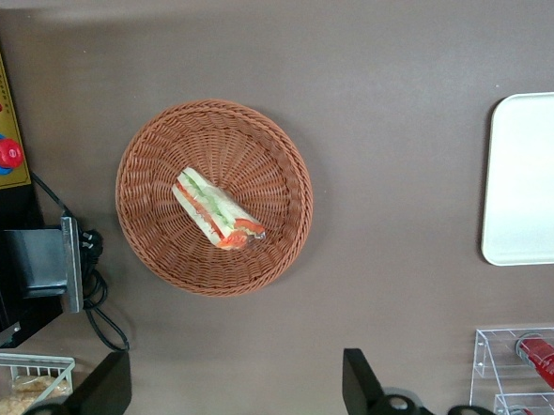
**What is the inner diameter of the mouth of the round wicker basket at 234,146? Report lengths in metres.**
0.27 meters.

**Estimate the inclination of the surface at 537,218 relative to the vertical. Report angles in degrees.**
89 deg.

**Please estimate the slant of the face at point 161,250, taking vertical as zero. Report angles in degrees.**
38 deg.

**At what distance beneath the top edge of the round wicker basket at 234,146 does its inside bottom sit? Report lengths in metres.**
0.04 meters.

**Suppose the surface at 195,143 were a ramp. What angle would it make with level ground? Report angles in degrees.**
2 deg.

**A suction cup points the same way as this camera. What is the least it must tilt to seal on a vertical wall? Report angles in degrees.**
78 deg.

